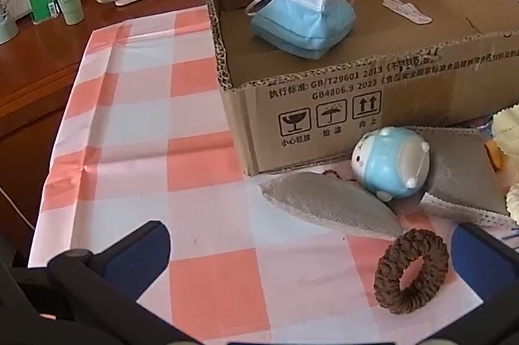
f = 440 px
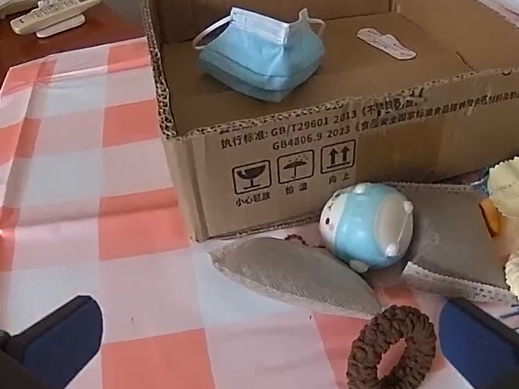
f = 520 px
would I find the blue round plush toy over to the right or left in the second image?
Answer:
right
